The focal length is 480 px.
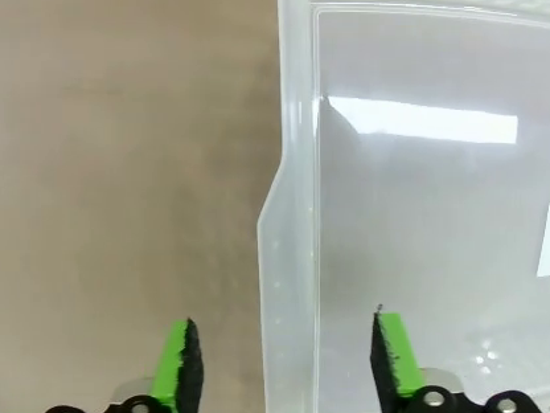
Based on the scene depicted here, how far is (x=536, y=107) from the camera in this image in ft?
0.581

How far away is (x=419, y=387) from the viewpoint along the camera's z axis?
0.106 metres

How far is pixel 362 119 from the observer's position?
0.582 ft

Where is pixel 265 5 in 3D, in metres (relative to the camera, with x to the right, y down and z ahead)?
(-0.004, -0.073, 0.164)

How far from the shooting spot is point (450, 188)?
7.33 inches

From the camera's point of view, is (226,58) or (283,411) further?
(226,58)

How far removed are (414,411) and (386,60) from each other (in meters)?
0.125

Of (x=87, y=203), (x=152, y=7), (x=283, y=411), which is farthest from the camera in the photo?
(x=87, y=203)

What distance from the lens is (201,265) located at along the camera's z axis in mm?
193

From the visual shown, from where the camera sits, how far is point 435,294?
200 mm

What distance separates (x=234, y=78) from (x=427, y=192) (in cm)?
8.8

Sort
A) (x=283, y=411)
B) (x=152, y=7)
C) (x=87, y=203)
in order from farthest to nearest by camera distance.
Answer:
(x=87, y=203), (x=152, y=7), (x=283, y=411)

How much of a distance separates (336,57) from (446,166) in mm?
61

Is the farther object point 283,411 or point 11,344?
point 11,344

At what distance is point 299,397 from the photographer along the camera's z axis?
12.6 centimetres

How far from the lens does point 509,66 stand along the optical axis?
0.172 metres

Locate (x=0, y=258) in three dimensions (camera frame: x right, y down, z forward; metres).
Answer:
(-0.123, 0.023, 0.189)

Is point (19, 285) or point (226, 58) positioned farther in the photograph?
point (19, 285)

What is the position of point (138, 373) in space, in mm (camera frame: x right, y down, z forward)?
(-64, 78, 208)

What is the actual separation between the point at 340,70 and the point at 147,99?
73mm

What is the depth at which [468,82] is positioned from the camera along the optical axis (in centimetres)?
17.4

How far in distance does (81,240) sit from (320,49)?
0.122 meters

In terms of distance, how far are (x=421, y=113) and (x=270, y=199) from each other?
0.315 feet
